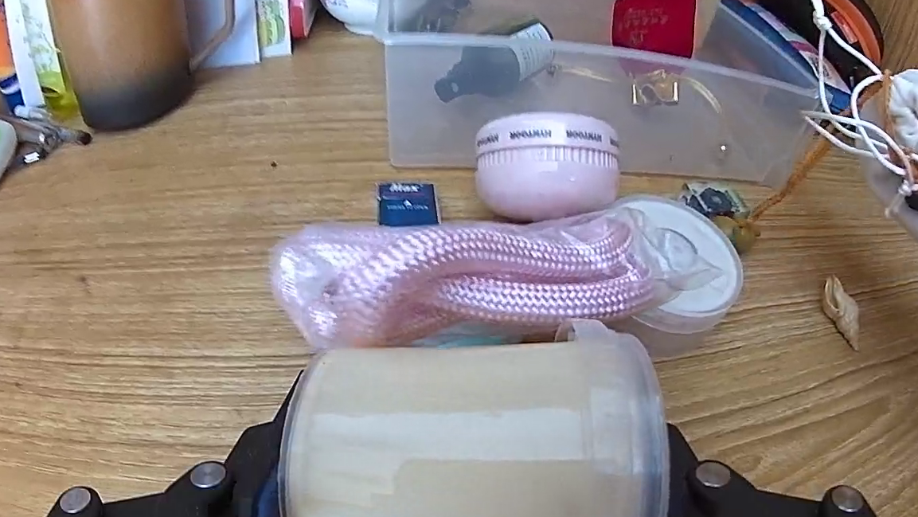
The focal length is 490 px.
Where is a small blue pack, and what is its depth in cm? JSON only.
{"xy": [408, 204], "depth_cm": 21.4}
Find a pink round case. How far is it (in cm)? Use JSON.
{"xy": [545, 163], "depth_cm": 17.4}
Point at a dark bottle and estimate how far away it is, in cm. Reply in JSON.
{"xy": [494, 60], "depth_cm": 19.4}
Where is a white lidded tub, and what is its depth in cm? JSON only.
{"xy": [717, 285], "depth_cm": 17.0}
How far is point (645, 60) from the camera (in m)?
0.198
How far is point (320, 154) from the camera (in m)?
0.244
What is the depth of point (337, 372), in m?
0.089
